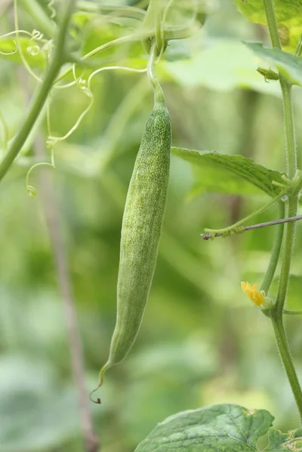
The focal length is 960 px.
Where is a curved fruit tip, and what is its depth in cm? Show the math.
Location: (100, 383)
Edge pixels: (93, 402), (106, 362)
Span in the image = √((106 − 93)² + (402 − 362)²) = 42 px
Real span ≈ 2.8 cm
Distance from the camera = focal length × real span / span in the image = 960 × 2.8 / 42 = 64.0 cm
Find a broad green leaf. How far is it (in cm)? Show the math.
Location: (209, 430)
Edge pixels: (138, 445), (271, 422)
Span in the image = √((271 − 138)² + (445 − 422)²) = 135 px
Real span ≈ 9.0 cm
Distance from the camera = focal length × real span / span in the image = 960 × 9.0 / 135 = 64.0 cm
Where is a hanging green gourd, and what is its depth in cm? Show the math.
Location: (142, 226)
Edge pixels: (100, 401), (154, 45)
Span in the image = √((154 − 100)² + (401 − 45)²) = 360 px
Real span ≈ 22.4 cm
Distance from the camera = focal length × real span / span in the image = 960 × 22.4 / 360 = 59.7 cm
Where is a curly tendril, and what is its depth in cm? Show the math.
Location: (90, 95)
Edge pixels: (47, 146), (116, 65)
Span in the image = √((116 − 47)² + (146 − 65)²) = 106 px
Real span ≈ 7.4 cm
Distance from the camera = focal length × real span / span in the image = 960 × 7.4 / 106 = 67.0 cm
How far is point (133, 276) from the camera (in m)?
0.598
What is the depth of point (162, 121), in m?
0.592
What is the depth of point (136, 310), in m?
0.607
